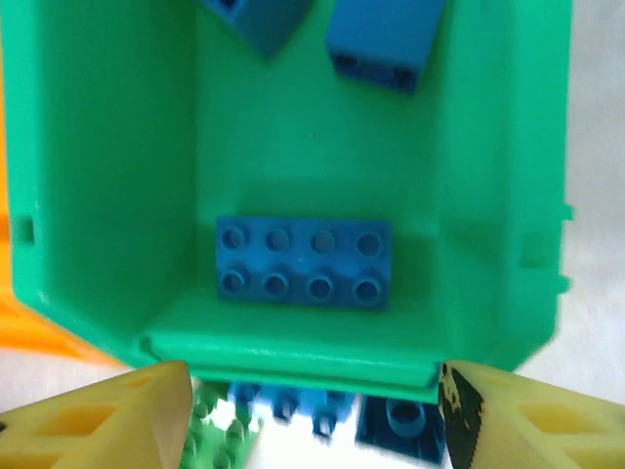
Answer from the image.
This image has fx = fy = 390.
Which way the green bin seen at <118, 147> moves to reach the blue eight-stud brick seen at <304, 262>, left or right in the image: right.
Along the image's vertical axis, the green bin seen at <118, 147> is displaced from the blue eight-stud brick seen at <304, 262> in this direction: up.
